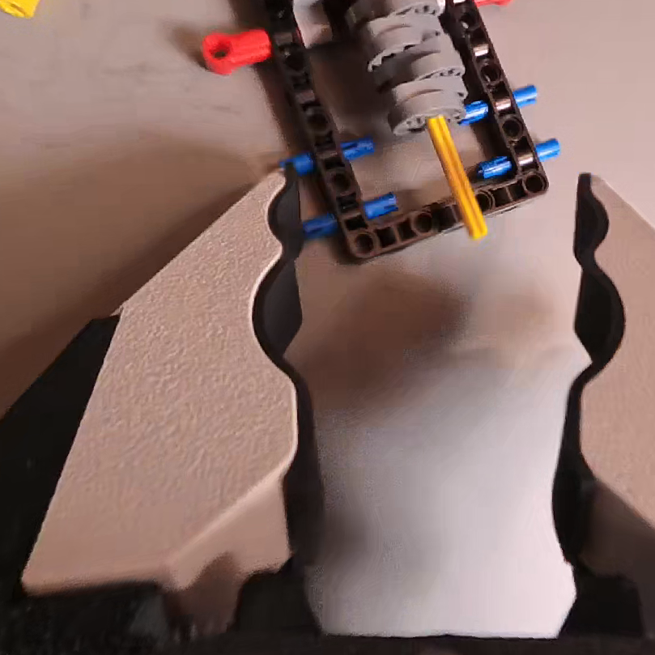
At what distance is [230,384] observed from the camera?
3.40 inches

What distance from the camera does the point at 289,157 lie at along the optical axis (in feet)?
0.54

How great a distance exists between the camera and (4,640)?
67mm

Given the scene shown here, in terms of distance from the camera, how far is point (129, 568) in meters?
0.07

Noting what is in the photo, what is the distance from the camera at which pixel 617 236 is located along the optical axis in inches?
3.98

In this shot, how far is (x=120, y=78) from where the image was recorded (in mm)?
165

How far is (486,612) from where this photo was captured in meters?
0.16

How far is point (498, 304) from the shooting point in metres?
0.17

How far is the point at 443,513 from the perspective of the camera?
16.2cm
